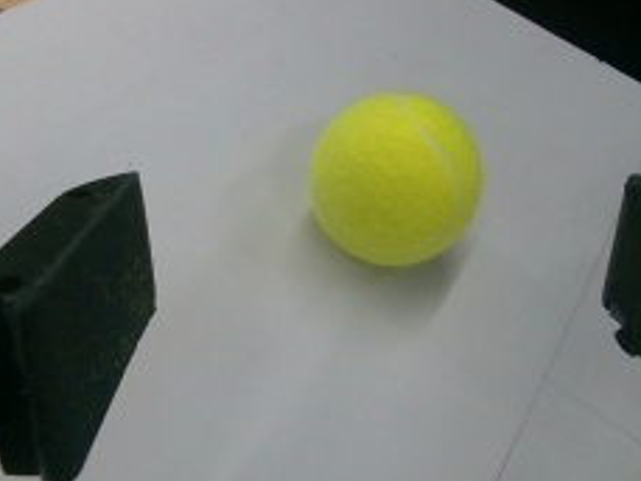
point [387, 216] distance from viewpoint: 212 millimeters.
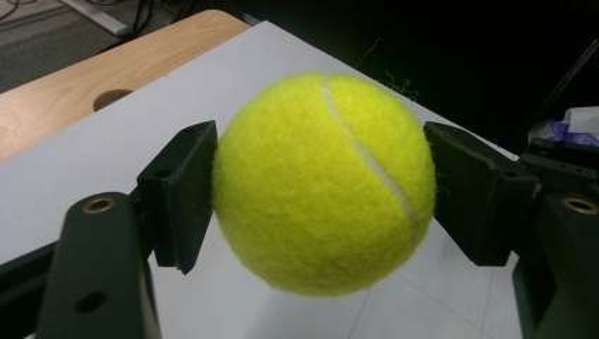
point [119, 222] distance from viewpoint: 66 millimeters.
